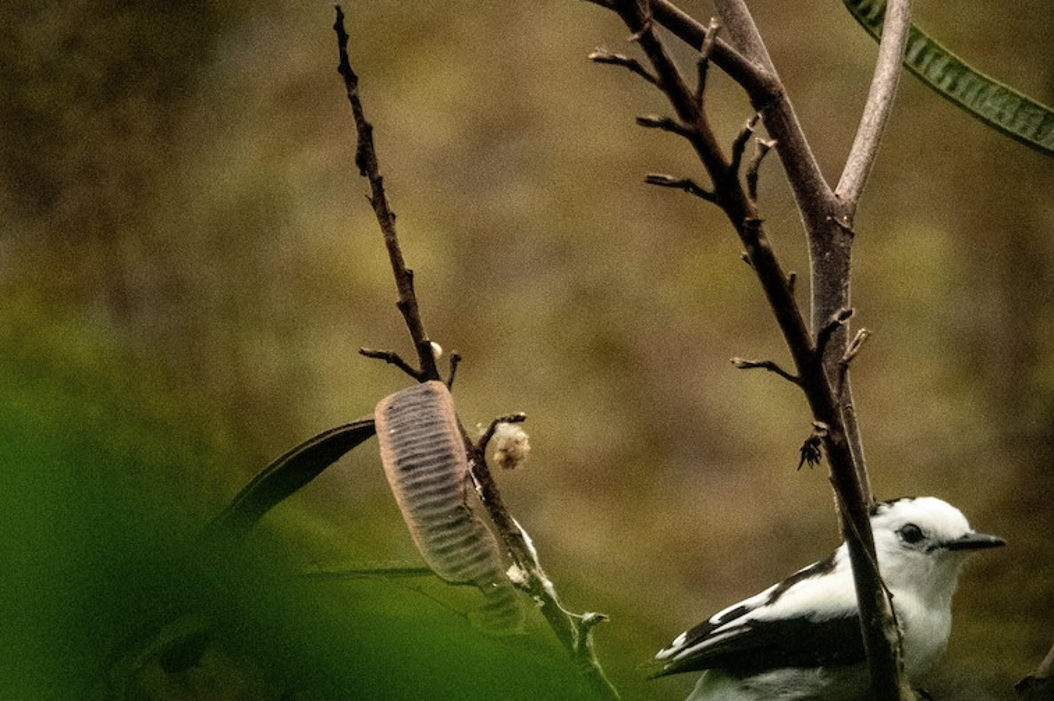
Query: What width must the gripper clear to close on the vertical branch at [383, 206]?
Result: 0.4cm
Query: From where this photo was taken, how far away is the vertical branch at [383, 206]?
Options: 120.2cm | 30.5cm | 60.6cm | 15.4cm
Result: 60.6cm
